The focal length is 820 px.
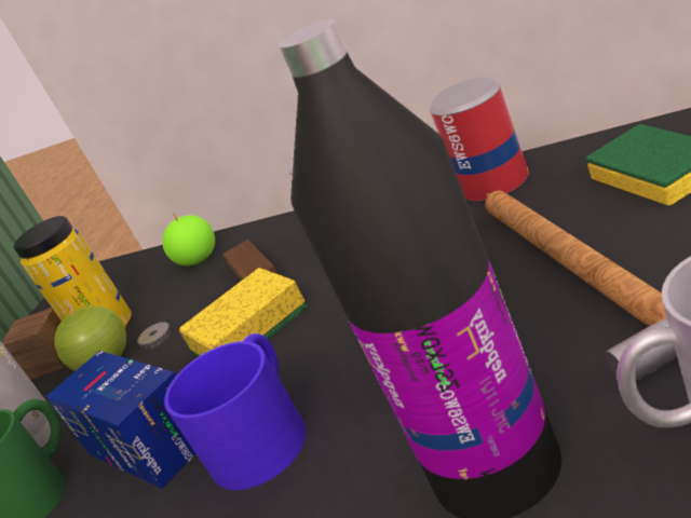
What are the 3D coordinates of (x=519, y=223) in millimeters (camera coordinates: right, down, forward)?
(159, -32, 750)

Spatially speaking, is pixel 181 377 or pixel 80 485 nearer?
pixel 181 377

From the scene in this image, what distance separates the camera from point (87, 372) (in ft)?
2.38

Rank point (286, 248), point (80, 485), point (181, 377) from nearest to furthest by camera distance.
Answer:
point (181, 377), point (80, 485), point (286, 248)

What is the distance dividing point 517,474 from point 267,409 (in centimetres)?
20.1

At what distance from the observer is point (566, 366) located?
60.1cm

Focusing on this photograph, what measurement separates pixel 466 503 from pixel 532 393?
8.1 cm

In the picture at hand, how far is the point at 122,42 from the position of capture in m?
1.17

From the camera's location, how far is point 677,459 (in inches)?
19.49

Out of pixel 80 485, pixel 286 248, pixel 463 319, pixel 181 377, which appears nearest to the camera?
pixel 463 319

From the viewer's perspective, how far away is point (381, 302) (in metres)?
0.43

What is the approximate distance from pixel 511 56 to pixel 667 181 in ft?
1.32

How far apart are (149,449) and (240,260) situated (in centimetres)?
31.2

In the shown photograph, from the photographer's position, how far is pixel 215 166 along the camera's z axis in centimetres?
125.0

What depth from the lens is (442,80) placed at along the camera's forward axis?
42.95 inches

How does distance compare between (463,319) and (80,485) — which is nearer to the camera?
(463,319)

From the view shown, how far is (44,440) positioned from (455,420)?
1.615 ft

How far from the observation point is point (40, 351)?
909mm

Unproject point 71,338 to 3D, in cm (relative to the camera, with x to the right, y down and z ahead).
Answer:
(-28.0, 8.1, 84.1)

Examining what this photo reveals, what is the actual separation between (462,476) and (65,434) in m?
0.46

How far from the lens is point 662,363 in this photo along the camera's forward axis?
1.812ft

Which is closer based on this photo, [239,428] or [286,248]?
[239,428]

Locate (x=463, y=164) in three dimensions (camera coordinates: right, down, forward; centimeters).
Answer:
(12.0, -9.6, 83.4)
